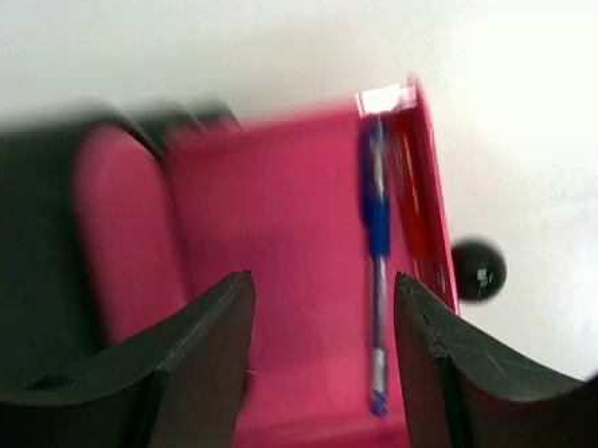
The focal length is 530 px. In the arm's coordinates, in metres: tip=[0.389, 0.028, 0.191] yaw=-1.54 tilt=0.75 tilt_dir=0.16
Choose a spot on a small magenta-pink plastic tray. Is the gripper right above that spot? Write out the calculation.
Small magenta-pink plastic tray: at (266, 194)
Going straight down, the gripper lands at: (353, 229)
Offset right in the picture ~ -0.040 m
Offset up in the picture ~ 0.016 m
Picture right, in the arm's axes = (cos(yaw), sin(yaw)) = (cos(-1.54), sin(-1.54)) = (0.031, -1.000)
Picture up, in the arm's axes = (-sin(yaw), cos(yaw)) = (1.000, 0.031)
Move = offset right * picture right + offset up * picture up = -0.040 * (0.031, -1.000) + 0.016 * (1.000, 0.031) = (0.015, 0.040) m
New position = tip + move = (0.389, 0.028) + (0.015, 0.040) = (0.404, 0.068) m
Length of the move = sqrt(0.015**2 + 0.040**2) = 0.043 m
Lined up (within 0.02 m)? 0.043 >= 0.02, so no
